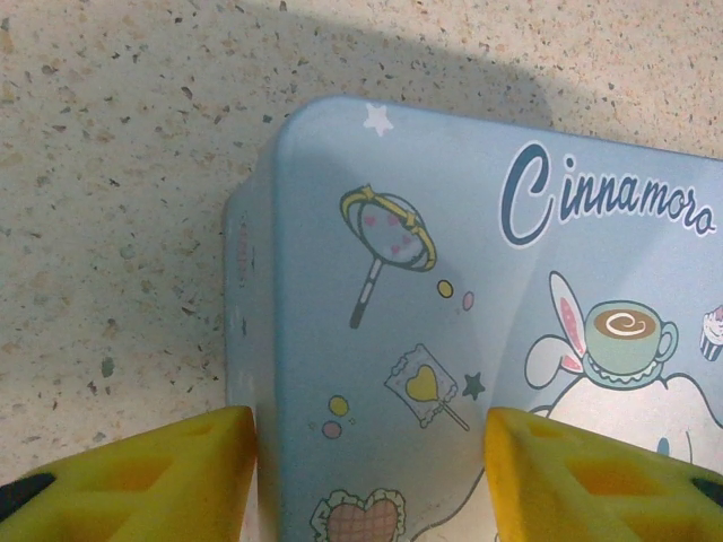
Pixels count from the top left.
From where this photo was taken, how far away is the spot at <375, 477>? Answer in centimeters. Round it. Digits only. 9
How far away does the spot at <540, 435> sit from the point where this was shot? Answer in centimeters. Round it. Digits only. 8
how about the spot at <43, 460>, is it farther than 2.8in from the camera yep
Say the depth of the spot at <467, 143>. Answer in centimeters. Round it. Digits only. 9
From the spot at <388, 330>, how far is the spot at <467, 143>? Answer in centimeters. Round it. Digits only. 4
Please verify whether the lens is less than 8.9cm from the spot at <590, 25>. nope
